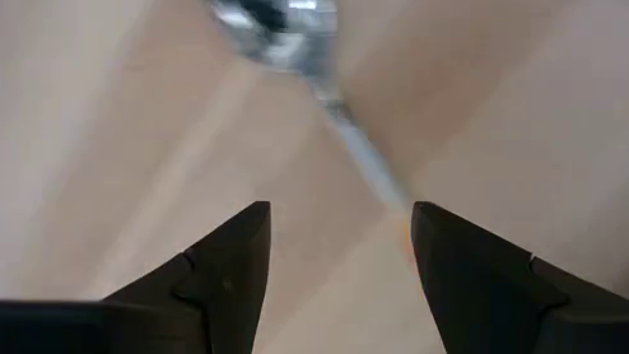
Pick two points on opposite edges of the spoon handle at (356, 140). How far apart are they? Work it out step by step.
True size ≈ 5.9 cm
Endpoints: (331, 102), (401, 209)
Size in the image = sqrt((401 - 331)^2 + (209 - 102)^2) = 128 px
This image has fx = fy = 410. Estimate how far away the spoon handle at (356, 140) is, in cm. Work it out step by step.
Depth = focal length * true size / size in the image = 410 * 5.9 / 128 = 18.9 cm
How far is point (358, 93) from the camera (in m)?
0.180
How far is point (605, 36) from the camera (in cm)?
15.6
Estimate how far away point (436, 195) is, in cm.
18.5
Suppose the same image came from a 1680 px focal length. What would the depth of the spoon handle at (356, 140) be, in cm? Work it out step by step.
Depth = focal length * true size / size in the image = 1680 * 5.9 / 128 = 77.4 cm
